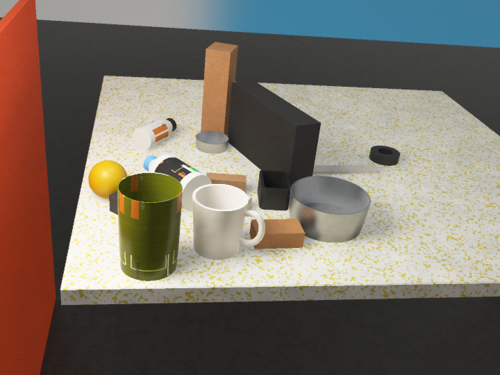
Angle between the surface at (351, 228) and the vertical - 7°
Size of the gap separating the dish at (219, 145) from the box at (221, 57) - 0.3 in
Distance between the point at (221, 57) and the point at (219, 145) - 7.1 in
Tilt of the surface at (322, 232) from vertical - 7°
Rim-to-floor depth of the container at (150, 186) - 4.9 in
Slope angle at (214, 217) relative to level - 86°
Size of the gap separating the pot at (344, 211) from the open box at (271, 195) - 0.2 in
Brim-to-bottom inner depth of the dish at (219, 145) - 0.8 in
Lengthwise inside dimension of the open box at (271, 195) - 2.5 in
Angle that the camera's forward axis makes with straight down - 62°
